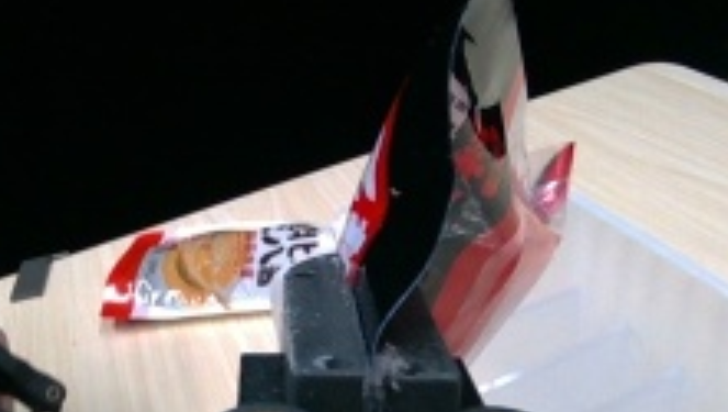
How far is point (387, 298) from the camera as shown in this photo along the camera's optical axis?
3.61 inches

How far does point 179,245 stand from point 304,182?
0.12m

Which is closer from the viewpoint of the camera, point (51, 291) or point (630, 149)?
point (51, 291)

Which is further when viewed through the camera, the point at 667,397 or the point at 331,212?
the point at 331,212

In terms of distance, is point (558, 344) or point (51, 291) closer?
point (558, 344)

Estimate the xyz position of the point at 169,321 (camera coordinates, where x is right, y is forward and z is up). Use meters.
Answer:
(-0.113, 0.403, -0.067)

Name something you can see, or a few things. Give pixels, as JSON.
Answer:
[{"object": "packet", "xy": [449, 146]}]

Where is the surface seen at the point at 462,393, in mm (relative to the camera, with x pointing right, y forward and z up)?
(11, 81, -21)

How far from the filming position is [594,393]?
268 millimetres

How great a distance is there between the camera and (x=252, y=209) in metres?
0.50

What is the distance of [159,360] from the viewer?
37.4 cm

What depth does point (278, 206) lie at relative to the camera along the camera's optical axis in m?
0.50

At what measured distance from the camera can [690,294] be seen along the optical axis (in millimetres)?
250

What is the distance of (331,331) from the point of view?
0.09 m

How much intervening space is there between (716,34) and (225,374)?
1214 mm

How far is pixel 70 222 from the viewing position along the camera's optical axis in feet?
2.74

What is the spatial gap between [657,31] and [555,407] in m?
1.11

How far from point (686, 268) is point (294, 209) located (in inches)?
11.38
